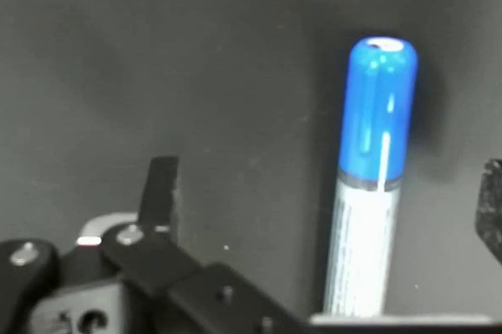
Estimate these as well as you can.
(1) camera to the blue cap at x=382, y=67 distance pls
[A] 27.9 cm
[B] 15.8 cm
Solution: B
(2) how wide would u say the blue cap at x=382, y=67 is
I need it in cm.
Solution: 1.7 cm.
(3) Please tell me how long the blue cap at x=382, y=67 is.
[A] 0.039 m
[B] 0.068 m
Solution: A
